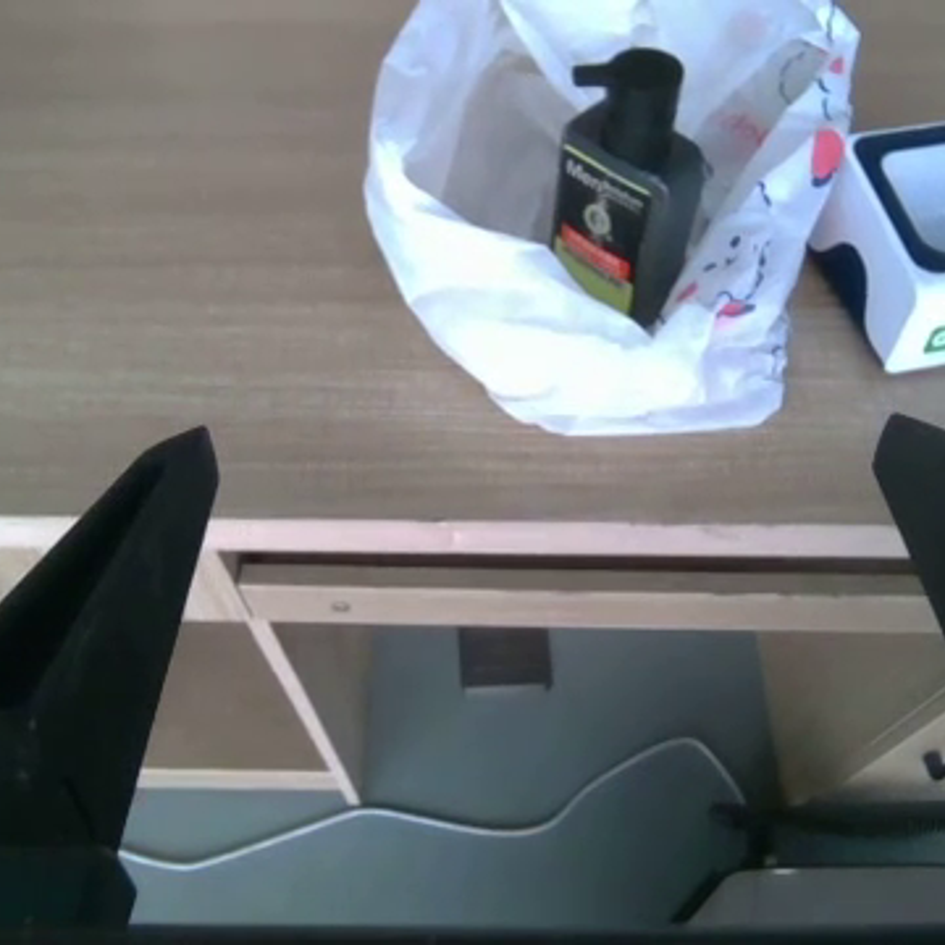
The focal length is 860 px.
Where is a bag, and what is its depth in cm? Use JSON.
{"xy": [476, 95], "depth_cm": 48.5}
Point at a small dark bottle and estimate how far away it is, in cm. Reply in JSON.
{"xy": [633, 169], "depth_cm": 37.3}
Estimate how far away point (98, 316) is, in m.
0.46
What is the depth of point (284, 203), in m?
0.51
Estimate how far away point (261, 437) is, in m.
0.41
